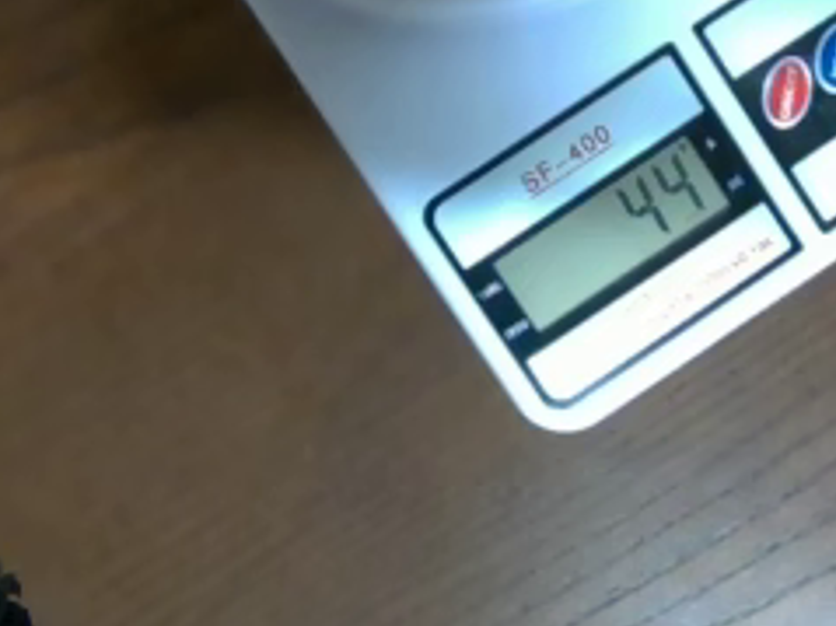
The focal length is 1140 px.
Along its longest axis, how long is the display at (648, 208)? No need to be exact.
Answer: Around 51mm.
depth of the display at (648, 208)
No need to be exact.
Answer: Around 253mm.
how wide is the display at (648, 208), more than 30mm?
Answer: No.
